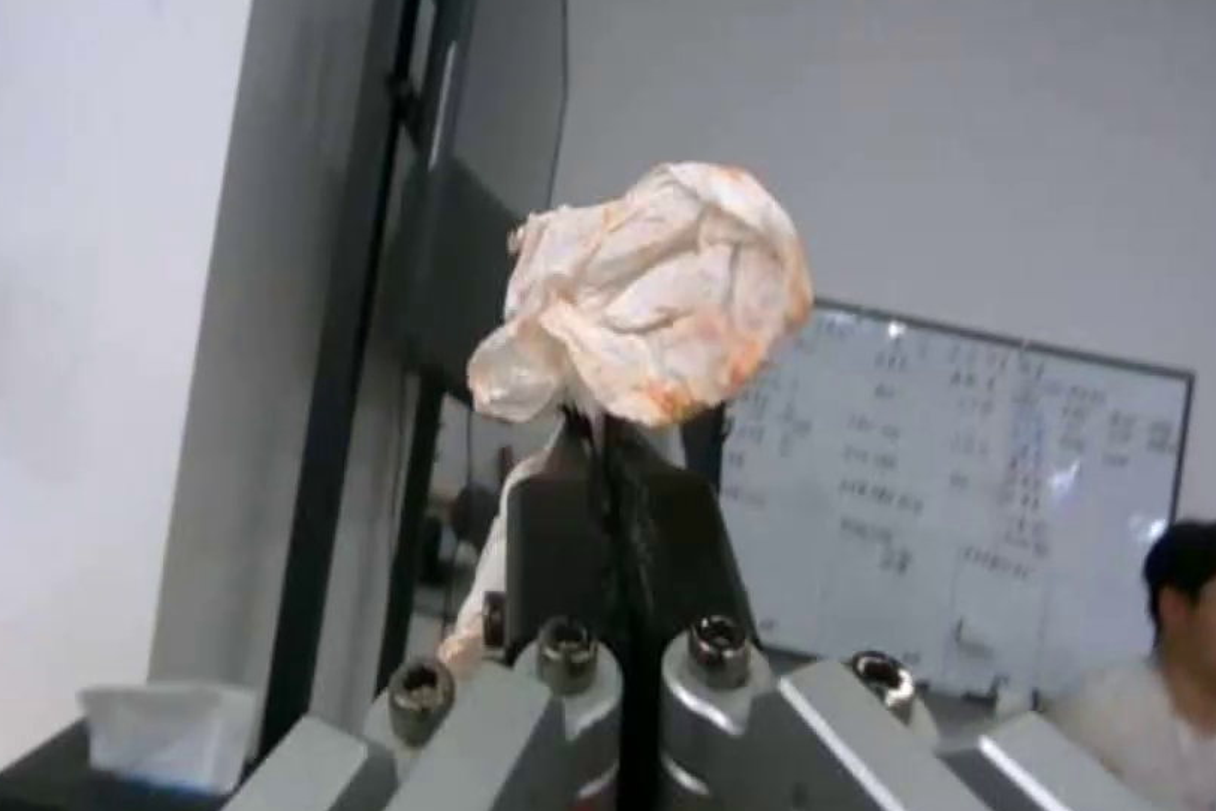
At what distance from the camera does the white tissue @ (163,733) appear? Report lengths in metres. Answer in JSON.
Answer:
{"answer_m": 0.589}
